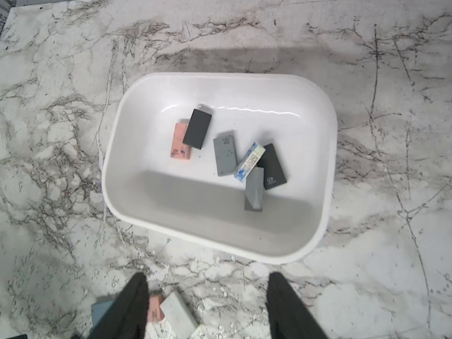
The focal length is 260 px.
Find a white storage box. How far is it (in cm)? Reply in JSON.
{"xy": [331, 158], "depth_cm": 22.5}
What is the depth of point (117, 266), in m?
0.349
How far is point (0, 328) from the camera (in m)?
0.395
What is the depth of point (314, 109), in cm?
26.4
